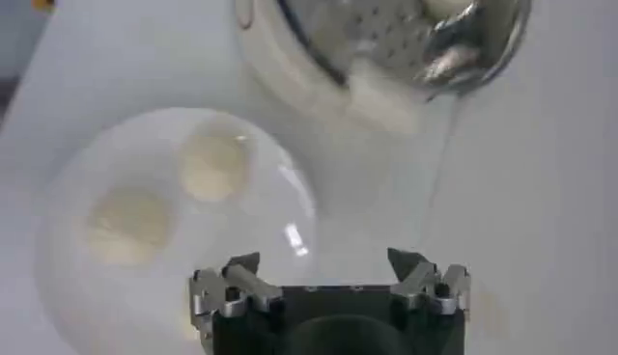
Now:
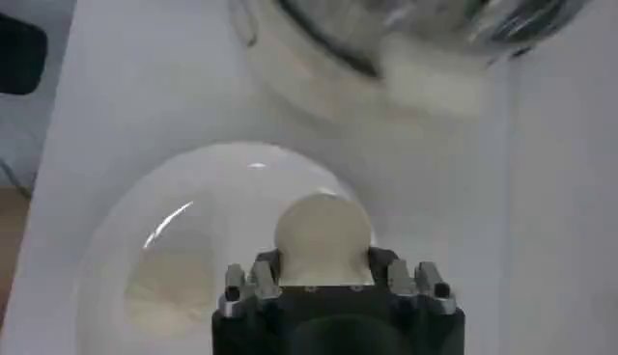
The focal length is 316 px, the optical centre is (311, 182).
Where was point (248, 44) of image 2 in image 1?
[243, 27]
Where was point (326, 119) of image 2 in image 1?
[294, 107]
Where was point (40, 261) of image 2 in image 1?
[8, 177]
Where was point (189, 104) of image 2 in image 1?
[177, 66]
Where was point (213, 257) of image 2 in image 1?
[174, 204]
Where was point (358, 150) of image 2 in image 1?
[316, 139]
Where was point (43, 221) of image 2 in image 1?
[18, 141]
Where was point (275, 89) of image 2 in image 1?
[256, 71]
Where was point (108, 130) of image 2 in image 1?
[96, 71]
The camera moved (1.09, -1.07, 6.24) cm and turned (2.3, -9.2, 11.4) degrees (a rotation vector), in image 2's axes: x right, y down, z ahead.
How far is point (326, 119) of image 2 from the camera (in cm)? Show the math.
Same point in image 1: (294, 107)
Lens distortion: small
With the camera's turn undone = (294, 107) rotated by (-2.3, 9.2, -11.4) degrees = (331, 120)
Shift in x = 331 - 326 = 5 px, too small to triangulate
Depth by eye ≈ 39.1 cm
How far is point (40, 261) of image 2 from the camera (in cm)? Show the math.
Same point in image 1: (8, 177)
Lens distortion: small
With the camera's turn undone = (8, 177) rotated by (-2.3, 9.2, -11.4) degrees = (97, 238)
Shift in x = 97 - 40 = 57 px
Pixels from centre = 97 - 311 = -214 px
Depth = (focal length × move right - pixels from centre × move ahead) / shift = (316 × 1.09 - (-214) × 6.24) / 57 = (344.44 - (-1335.36)) / 57 = 1679.8 / 57 = 29.5 cm
